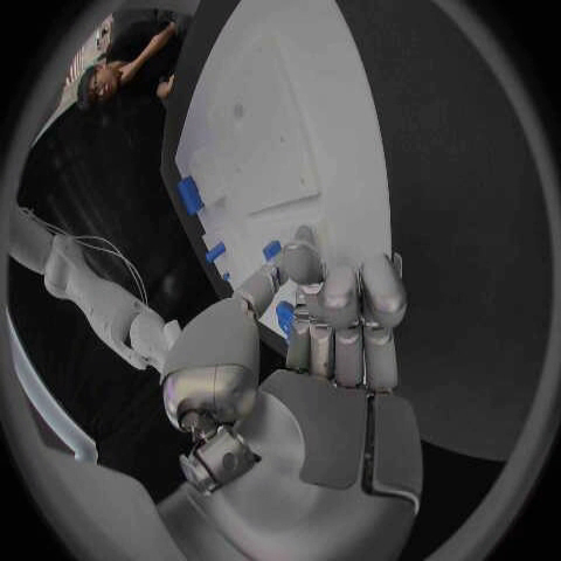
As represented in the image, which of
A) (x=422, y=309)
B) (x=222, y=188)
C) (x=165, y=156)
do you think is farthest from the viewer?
(x=165, y=156)

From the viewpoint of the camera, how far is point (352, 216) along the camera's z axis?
11.0 centimetres

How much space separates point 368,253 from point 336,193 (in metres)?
0.045

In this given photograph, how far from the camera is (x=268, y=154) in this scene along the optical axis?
124mm

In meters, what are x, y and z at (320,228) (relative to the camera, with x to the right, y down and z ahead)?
(0.033, -0.037, 0.133)

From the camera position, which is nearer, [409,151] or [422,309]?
[409,151]

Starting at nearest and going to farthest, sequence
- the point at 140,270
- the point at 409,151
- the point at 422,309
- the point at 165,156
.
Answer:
the point at 409,151
the point at 422,309
the point at 165,156
the point at 140,270

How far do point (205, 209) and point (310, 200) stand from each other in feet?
0.756

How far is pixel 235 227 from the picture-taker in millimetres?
224

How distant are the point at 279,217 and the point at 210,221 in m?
0.182

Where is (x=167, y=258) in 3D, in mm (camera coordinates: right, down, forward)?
(-691, -107, 809)

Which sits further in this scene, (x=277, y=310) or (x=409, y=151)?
(x=277, y=310)

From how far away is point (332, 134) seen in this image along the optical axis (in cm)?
8.8

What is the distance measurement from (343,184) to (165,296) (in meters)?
1.121

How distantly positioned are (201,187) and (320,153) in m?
0.213

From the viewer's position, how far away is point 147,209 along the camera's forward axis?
0.659 m

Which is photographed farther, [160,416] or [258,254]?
[160,416]

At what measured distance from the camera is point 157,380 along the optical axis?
88.9cm

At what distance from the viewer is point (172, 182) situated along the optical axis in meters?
0.383

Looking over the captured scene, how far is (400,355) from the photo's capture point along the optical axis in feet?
0.490

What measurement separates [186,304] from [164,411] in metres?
0.627

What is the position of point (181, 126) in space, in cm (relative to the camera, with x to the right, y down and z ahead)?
(-18.8, -23.2, 20.8)

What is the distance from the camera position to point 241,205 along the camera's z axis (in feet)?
0.613
